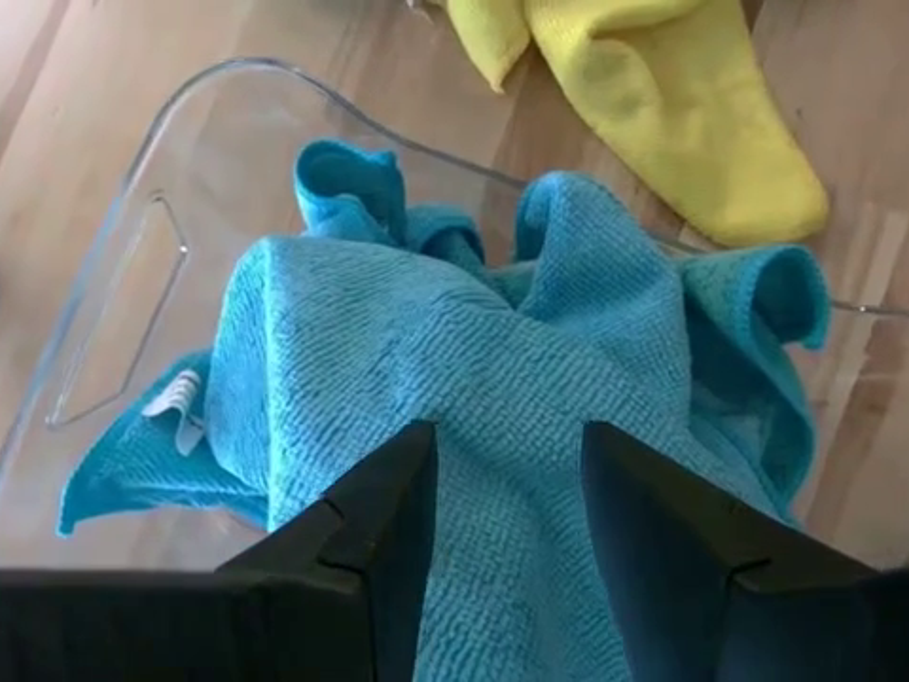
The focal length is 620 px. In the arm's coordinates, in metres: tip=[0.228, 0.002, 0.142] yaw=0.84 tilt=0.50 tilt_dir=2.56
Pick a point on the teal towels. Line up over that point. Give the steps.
Teal towels: pixel (476, 341)
Where the gripper would land: (516, 450)
Error right in the picture ≈ -0.009 m
Error up in the picture ≈ 0.024 m
Picture right, in the arm's axes = (cos(yaw), sin(yaw)) = (cos(0.84), sin(0.84)) = (0.667, 0.745)
Picture up, in the arm's axes = (-sin(yaw), cos(yaw)) = (-0.745, 0.667)
Move = error right × picture right + error up × picture up = -0.009 × (0.667, 0.745) + 0.024 × (-0.745, 0.667) = (-0.024, 0.009) m
New position = tip + move = (0.228, 0.002) + (-0.024, 0.009) = (0.204, 0.011) m
Distance to move = √((-0.024)² + 0.009²) = 0.026 m
Lined up to begin with (within 0.02 m)? 0.026 ≥ 0.02, so no
